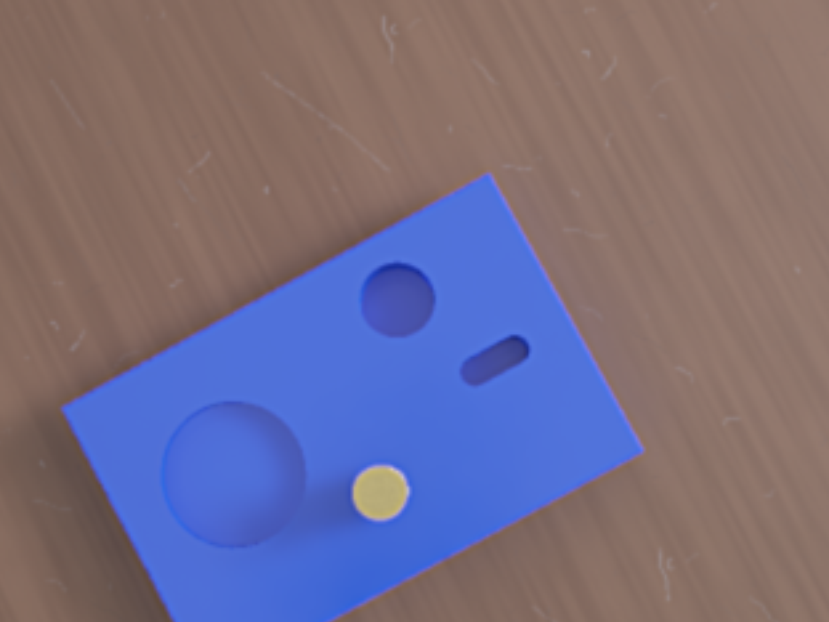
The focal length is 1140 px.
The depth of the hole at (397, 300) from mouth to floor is 1.0 centimeters.
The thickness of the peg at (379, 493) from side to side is 1.2 centimeters.
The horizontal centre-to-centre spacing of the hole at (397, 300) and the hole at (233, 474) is 5.8 centimeters.
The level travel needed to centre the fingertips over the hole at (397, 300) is 7.6 centimeters.
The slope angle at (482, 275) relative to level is 0°.
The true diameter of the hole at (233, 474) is 3.6 centimeters.
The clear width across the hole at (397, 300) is 1.9 centimeters.
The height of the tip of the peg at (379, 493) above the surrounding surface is 1.7 centimeters.
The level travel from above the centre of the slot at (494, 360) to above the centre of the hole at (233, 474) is 6.9 centimeters.
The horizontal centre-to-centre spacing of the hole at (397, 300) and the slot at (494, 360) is 2.8 centimeters.
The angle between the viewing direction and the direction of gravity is 7°.
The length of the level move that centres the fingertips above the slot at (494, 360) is 6.6 centimeters.
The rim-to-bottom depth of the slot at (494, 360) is 1.0 centimeters.
